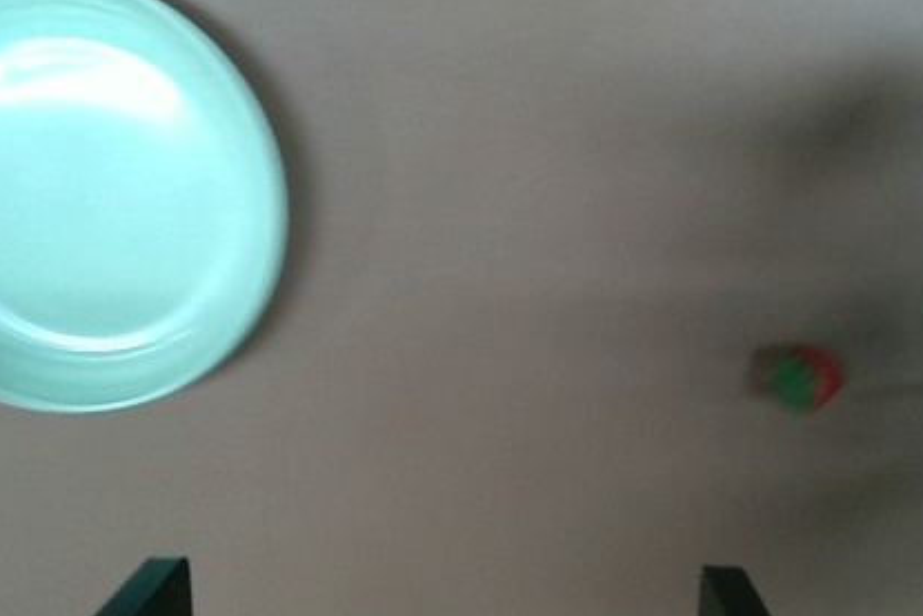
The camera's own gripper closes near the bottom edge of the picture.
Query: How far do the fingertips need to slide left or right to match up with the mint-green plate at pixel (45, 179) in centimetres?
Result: Left by 19.9 cm.
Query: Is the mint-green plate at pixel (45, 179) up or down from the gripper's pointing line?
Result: Up.
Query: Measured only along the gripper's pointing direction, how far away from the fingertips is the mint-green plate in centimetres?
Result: About 23.7 cm.
